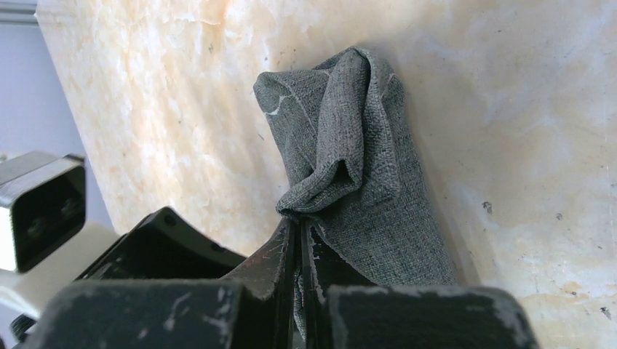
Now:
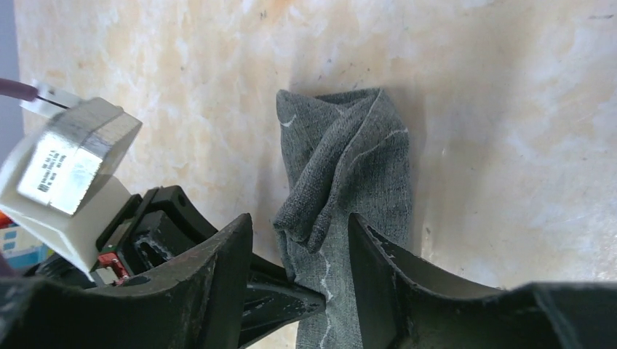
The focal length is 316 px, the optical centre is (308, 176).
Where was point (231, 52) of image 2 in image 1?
[203, 91]
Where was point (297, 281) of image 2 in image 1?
moved
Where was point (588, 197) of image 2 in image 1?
[522, 67]
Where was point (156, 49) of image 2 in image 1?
[160, 116]
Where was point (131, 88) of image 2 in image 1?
[157, 155]
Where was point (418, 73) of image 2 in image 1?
[330, 30]
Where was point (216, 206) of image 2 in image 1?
[241, 227]
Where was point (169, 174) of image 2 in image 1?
[202, 214]
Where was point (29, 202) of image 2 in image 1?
moved
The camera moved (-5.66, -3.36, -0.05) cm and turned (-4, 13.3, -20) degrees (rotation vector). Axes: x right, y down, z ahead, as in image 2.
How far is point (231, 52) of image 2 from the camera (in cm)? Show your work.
Same point in image 1: (203, 91)
Lens distortion: small
Corrected for the turn = (203, 91) rotated by (4, -13.3, 20) degrees = (157, 8)
Parallax in x = 157 - 231 = -74 px
Pixels from centre = 157 - 308 = -151 px
Depth = (focal length * move right - pixels from centre * move ahead) / parallax = (316 * (-5.66) - (-151) * (-0.05)) / (-74) = (-1788.56 - 7.55) / (-74) = -1796.11 / (-74) = 24.3 cm
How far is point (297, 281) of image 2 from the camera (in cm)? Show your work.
Same point in image 1: it moved, so can't triangulate
Estimated depth ~ 20.2 cm
